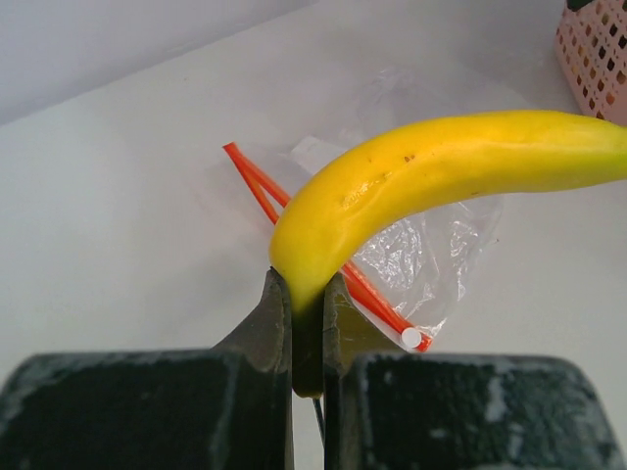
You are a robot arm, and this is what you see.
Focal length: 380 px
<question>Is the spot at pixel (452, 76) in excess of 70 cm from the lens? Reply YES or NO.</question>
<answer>NO</answer>
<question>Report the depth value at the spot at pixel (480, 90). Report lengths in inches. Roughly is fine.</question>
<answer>19</answer>
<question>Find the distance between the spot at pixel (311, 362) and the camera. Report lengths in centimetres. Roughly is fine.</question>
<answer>12</answer>
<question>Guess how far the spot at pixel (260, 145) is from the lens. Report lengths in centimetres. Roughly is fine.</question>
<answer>46</answer>
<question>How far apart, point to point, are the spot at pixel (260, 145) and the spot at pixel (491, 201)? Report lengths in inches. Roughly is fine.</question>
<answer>10</answer>
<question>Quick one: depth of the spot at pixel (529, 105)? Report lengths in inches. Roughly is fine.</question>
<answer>18</answer>
